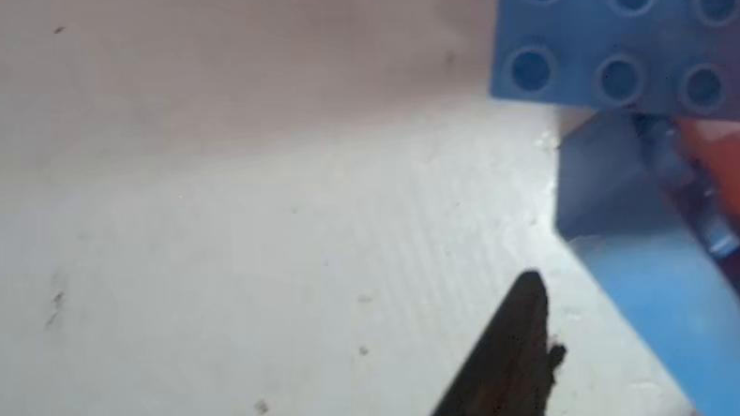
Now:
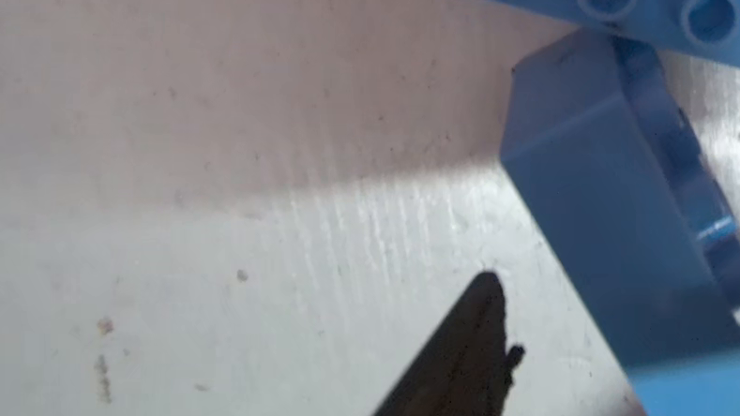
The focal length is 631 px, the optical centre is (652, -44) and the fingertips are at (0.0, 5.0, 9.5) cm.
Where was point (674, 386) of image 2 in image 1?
[717, 390]
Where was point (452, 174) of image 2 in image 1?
[520, 242]
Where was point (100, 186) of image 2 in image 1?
[245, 294]
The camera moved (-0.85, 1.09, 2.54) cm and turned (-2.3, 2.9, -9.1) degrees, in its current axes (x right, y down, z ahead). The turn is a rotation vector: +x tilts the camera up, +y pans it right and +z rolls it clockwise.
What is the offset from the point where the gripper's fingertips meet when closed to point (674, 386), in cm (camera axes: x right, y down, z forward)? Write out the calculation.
Same point in image 1: (717, 390)
Lens distortion: small, but non-square pixels can throw off triangulation
Depth by eye ≈ 9.6 cm
Right of the camera ≈ 0.3 cm
Down from the camera ≈ 6.2 cm
Offset = (right, down, depth) − fingertips = (0.3, 6.2, 9.6) − (0.0, 5.0, 9.5) = (0.3, 1.2, 0.1) cm
Would closing now pinch that exact spot? maybe
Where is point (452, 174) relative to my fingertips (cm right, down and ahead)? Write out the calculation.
Same point in image 1: (520, 242)
Lens distortion: small, but non-square pixels can throw off triangulation
Depth by eye ≈ 11.9 cm
Right of the camera ≈ -3.8 cm
Down from the camera ≈ 3.8 cm
Offset = (right, down, depth) − fingertips = (-3.8, 3.8, 11.9) − (0.0, 5.0, 9.5) = (-3.8, -1.2, 2.4) cm
Would closing now pinch that exact spot? no
